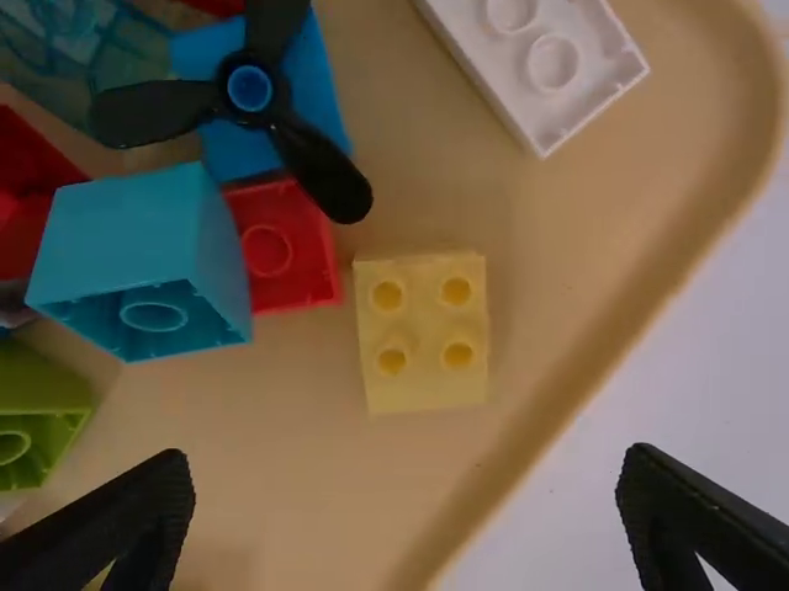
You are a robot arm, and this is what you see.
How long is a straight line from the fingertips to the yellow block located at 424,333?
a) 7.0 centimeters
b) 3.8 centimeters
b
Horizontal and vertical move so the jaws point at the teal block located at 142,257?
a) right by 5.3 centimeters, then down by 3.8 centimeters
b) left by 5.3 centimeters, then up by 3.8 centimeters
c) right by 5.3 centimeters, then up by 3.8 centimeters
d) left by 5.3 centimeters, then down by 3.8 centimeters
b
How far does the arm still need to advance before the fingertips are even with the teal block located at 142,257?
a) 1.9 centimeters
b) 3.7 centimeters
a
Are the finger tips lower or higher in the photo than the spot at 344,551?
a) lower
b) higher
b
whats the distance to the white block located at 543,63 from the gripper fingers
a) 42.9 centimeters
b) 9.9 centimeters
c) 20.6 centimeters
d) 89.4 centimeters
b
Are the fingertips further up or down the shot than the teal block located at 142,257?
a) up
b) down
b
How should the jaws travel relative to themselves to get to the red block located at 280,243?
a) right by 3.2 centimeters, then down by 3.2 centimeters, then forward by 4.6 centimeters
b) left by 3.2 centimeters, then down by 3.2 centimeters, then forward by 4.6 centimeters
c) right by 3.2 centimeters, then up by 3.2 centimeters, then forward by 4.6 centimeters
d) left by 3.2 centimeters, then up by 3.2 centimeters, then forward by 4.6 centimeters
d
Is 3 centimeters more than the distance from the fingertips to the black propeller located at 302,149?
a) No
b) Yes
a
